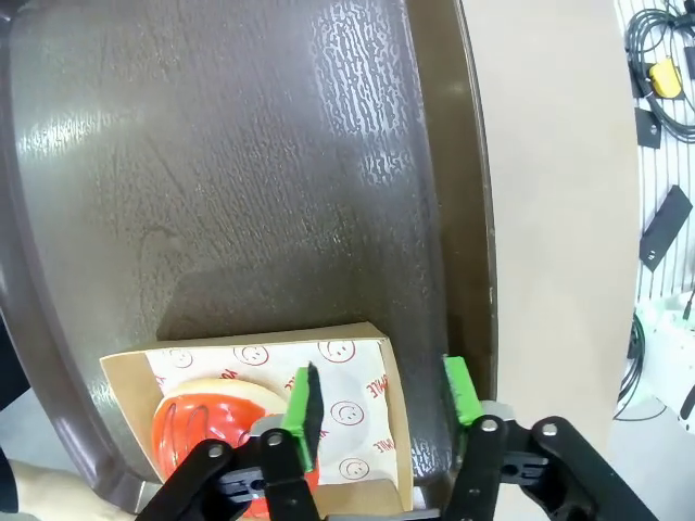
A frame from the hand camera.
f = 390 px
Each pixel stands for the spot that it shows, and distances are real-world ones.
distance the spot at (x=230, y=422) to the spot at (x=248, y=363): 1 inch.
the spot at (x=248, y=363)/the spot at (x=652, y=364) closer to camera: The spot at (x=248, y=363).
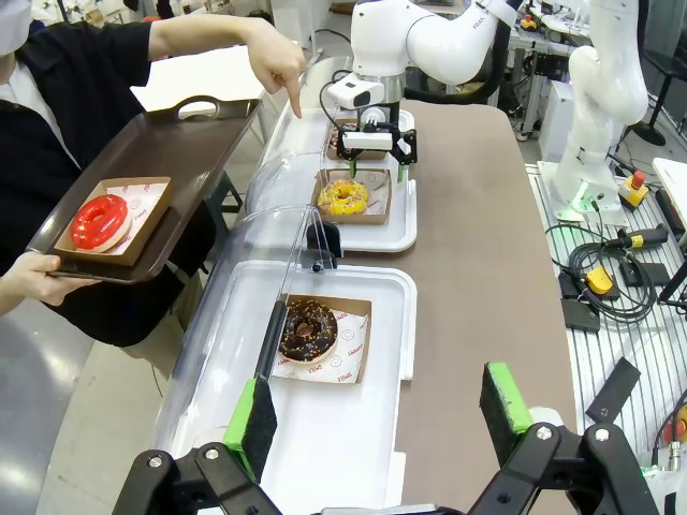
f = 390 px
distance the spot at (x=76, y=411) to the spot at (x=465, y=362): 67 inches.
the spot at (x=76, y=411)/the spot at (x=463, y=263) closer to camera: The spot at (x=463, y=263).
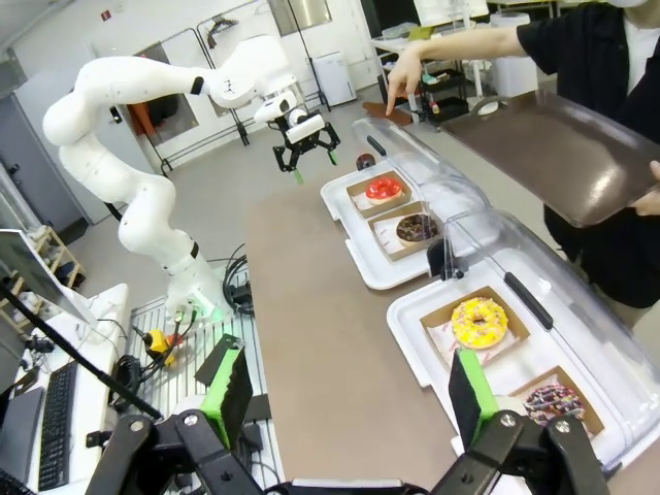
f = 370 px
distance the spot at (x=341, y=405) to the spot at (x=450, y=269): 12 inches.
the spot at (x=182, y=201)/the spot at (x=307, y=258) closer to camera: The spot at (x=307, y=258).
